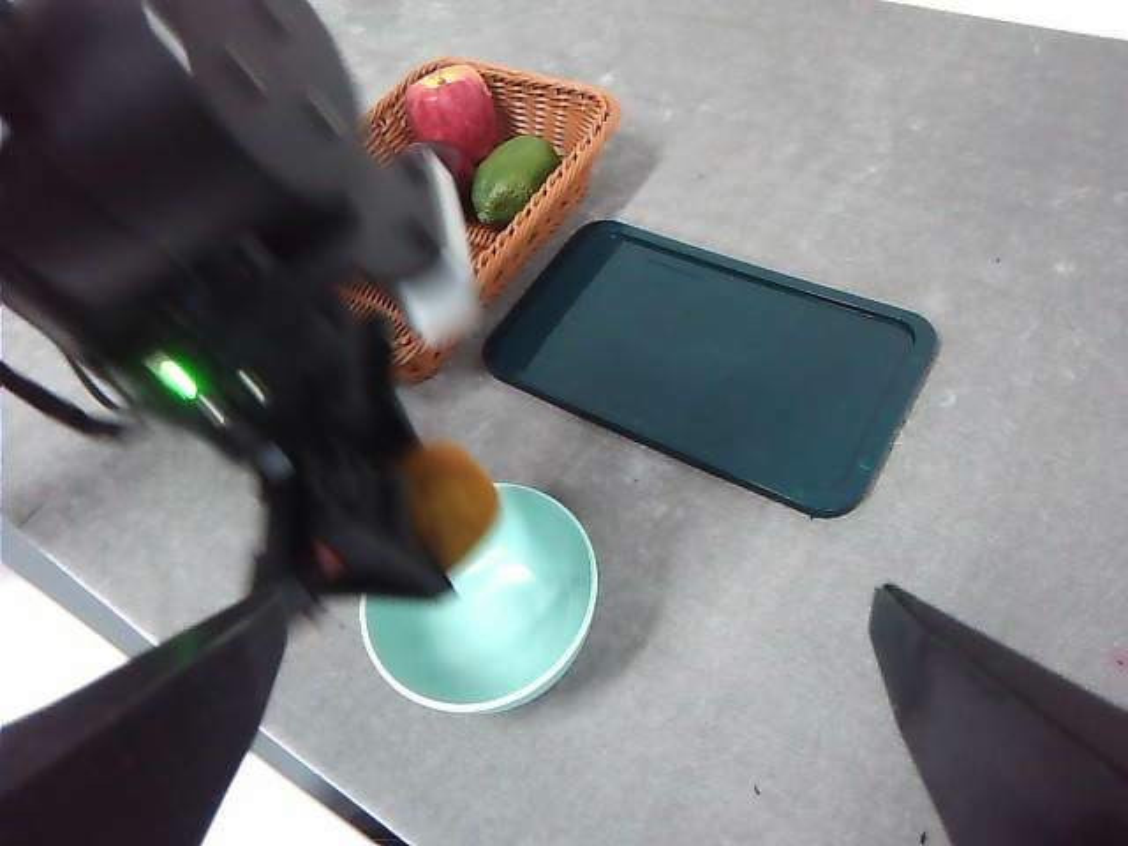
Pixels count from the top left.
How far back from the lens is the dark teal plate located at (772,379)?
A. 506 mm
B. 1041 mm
A
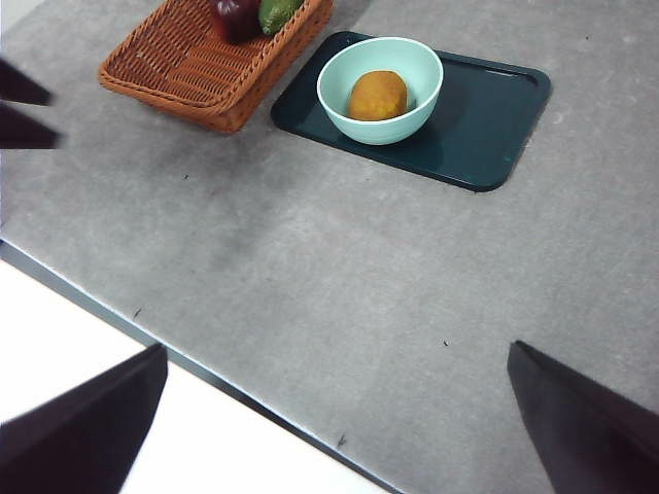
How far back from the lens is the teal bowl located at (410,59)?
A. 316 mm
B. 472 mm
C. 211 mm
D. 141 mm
B
